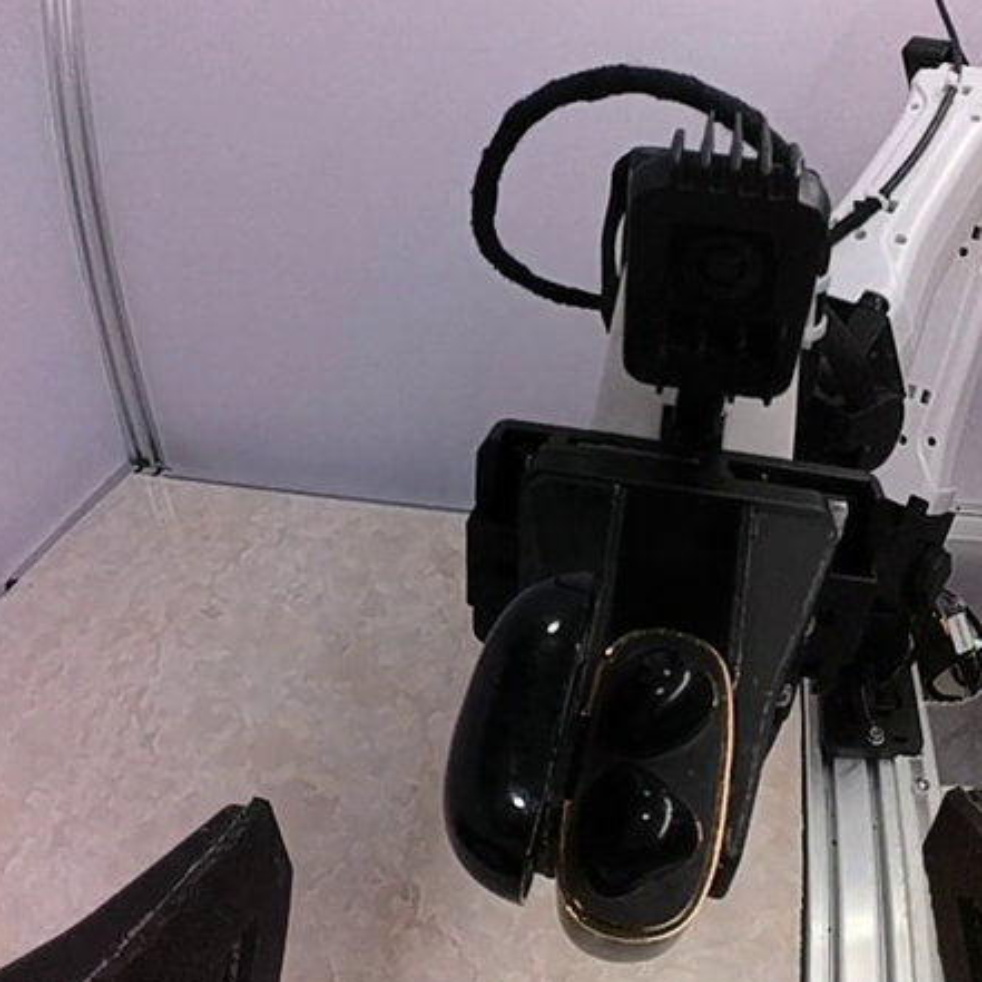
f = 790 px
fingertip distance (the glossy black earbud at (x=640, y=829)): 0.2 in
